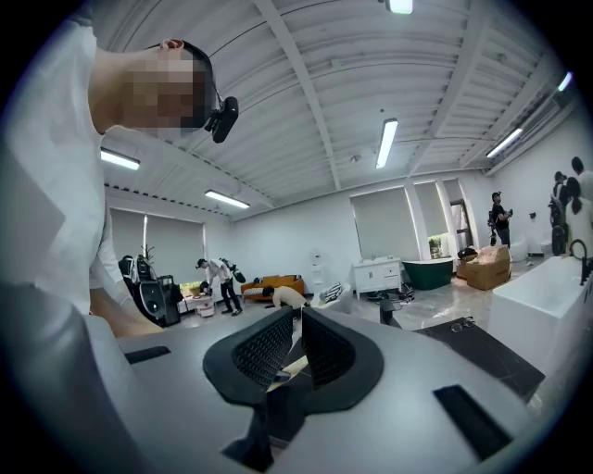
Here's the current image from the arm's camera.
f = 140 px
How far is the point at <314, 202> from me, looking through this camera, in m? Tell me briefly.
Maybe 3.71 metres.

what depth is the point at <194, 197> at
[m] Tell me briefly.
Around 2.82 metres.

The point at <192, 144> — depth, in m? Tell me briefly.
The camera is 1.46 metres from the point at <192, 144>.

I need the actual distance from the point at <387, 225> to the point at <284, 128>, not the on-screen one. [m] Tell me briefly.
It's about 3.04 metres.

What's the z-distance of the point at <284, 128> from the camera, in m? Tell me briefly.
Somewhere near 1.58 metres.

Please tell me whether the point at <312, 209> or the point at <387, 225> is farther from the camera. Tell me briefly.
The point at <312, 209> is deeper.

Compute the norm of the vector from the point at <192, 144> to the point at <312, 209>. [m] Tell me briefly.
That's roughly 2.97 metres.

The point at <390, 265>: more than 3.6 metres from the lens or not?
no

